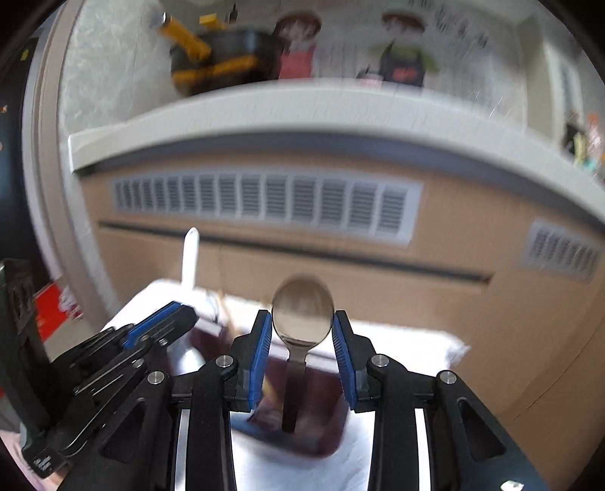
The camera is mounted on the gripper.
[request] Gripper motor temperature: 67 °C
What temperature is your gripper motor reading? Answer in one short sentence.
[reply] My gripper motor is reading 67 °C.
[request] Estimate how far from the lens the pale countertop at (x=303, y=110) is. I need it in cm.
[reply] 21.7
[request] how much behind the metal spoon at (x=303, y=317) is point (x=452, y=269)
I need it in cm.
[reply] 15.9
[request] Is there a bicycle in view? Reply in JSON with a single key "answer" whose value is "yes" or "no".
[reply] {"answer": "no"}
[request] What distance separates the pale countertop at (x=303, y=110) from the metal spoon at (x=303, y=317), in cm?
[reply] 21.4
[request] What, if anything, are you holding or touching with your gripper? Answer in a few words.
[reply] A metal spoon.
[request] What's the camera's distance to the white spoon at (x=189, y=261), in cm?
[reply] 17.8
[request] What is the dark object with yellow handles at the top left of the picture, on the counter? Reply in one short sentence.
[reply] It is a black cooking pot or pan.
